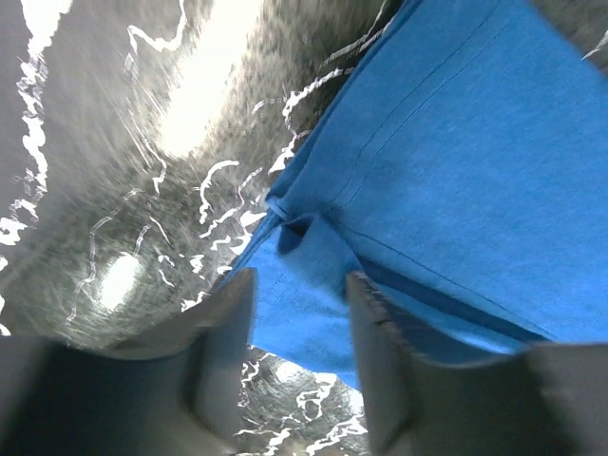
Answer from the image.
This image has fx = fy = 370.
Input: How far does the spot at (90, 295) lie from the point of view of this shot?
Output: 22.4 cm
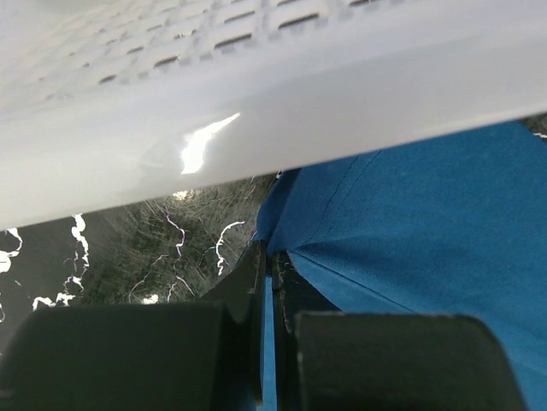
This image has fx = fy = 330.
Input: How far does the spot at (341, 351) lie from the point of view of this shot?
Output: 3.1 cm
